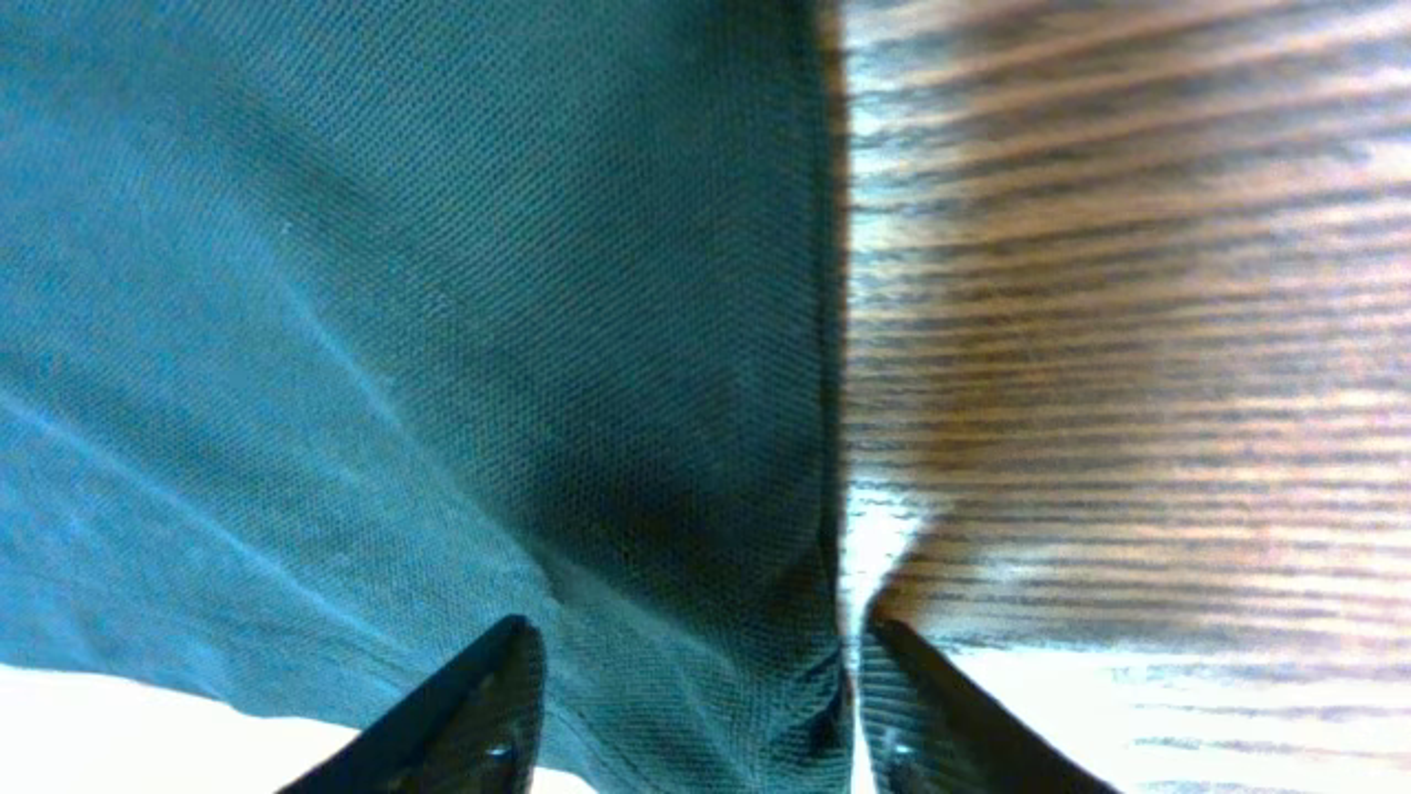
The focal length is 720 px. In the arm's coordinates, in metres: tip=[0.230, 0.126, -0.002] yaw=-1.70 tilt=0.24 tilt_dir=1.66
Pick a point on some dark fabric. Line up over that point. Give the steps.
Dark fabric: at (413, 234)
Where the gripper would land: (699, 651)
Gap right in the image ≈ -0.036 m
Gap up in the image ≈ 0.053 m
Image right, in the arm's axes = (cos(yaw), sin(yaw)) = (cos(-1.70), sin(-1.70)) = (-0.129, -0.992)
Image up, in the arm's axes = (-sin(yaw), cos(yaw)) = (0.992, -0.129)
Move = gap right * image right + gap up * image up = -0.036 * (-0.129, -0.992) + 0.053 * (0.992, -0.129) = (0.057, 0.029) m
New position = tip + move = (0.230, 0.126) + (0.057, 0.029) = (0.287, 0.155) m
Distance to move = sqrt(0.057^2 + 0.029^2) = 0.064 m
Lined up before the move (within 0.02 m)? 0.064 >= 0.02, so no
